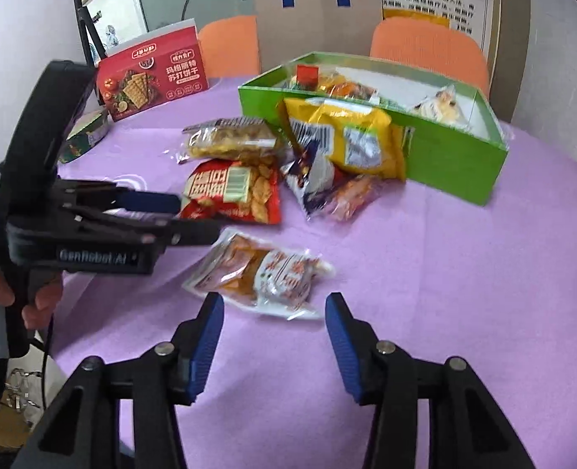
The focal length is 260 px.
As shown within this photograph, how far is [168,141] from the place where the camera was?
1.051 feet

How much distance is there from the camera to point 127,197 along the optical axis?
0.181 m

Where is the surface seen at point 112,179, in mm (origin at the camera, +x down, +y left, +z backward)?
(-73, 232, -277)

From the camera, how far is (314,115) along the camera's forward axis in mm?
188

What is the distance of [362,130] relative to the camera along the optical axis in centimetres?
17.2

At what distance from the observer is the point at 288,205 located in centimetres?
21.6

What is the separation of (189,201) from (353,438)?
20.1cm

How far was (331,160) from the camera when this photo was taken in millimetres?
205

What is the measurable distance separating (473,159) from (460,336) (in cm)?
14.5

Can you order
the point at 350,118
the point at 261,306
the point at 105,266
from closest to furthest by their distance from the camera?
the point at 105,266 < the point at 261,306 < the point at 350,118

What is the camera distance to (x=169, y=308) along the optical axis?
16.2 cm

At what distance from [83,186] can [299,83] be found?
248 mm

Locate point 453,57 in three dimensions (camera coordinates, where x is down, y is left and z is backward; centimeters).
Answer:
(-47.2, -45.5, -45.9)

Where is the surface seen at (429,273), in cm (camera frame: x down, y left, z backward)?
(2.8, -10.2, -16.4)

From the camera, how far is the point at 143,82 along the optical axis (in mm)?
398

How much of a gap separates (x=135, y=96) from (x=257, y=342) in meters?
0.536

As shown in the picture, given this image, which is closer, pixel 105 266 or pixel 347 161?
pixel 105 266

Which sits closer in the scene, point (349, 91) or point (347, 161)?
point (347, 161)

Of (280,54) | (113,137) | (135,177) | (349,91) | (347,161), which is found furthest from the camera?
(280,54)

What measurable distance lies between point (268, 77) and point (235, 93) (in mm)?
163

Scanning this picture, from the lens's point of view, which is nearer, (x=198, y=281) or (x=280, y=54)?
(x=198, y=281)

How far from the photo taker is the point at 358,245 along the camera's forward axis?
7.31 inches

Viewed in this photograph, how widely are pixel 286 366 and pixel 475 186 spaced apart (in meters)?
0.220
